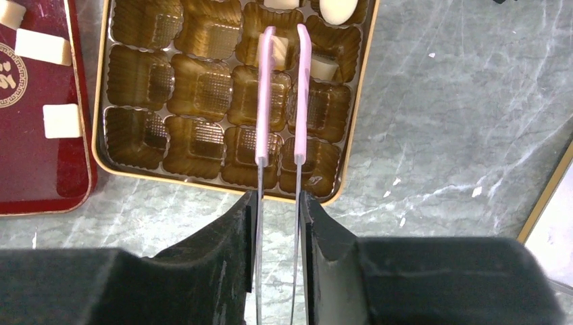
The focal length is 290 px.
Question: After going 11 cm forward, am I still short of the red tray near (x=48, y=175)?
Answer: no

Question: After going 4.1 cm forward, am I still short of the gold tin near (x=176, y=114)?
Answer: yes

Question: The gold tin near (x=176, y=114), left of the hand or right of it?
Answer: Left, I think.

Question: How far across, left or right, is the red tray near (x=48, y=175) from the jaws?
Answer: From here, 21.3 cm left.

